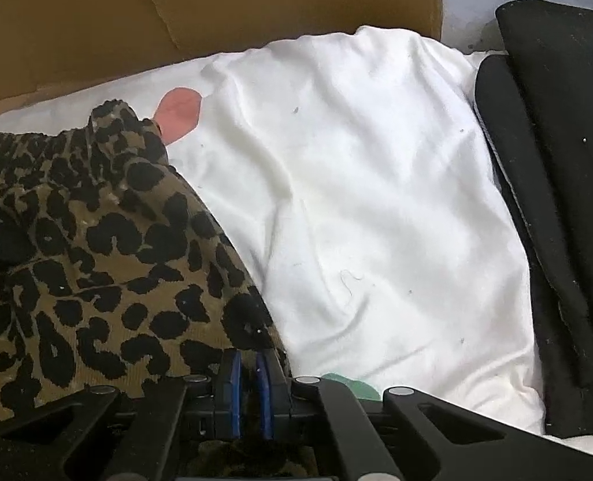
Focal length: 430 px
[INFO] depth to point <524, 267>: 161 millimeters
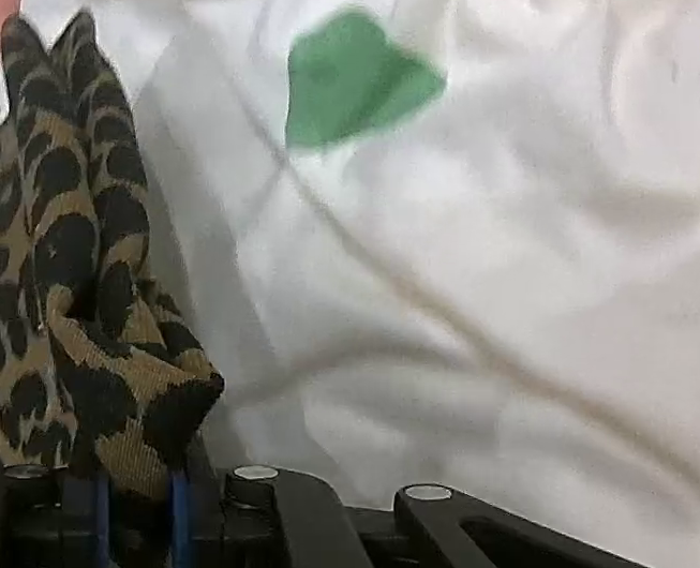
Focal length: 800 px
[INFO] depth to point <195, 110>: 244 millimeters
